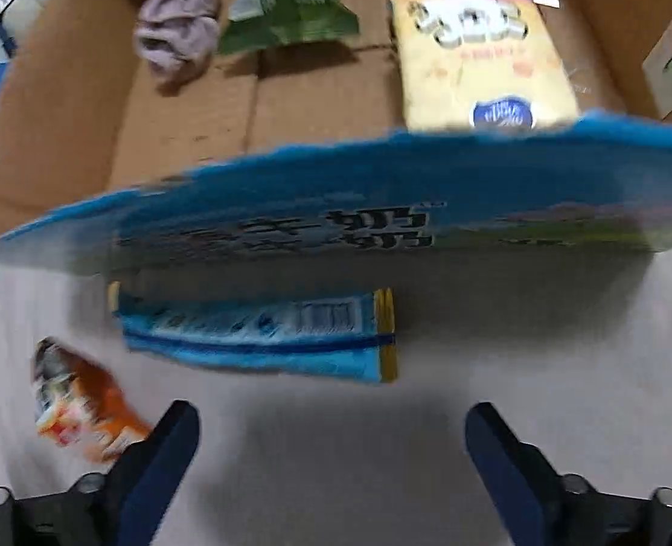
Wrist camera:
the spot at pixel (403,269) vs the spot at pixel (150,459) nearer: The spot at pixel (150,459).
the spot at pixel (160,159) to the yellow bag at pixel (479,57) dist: 20.2 centimeters.
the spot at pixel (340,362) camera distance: 16.0 centimeters.
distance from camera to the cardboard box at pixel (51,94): 18.2 centimeters.
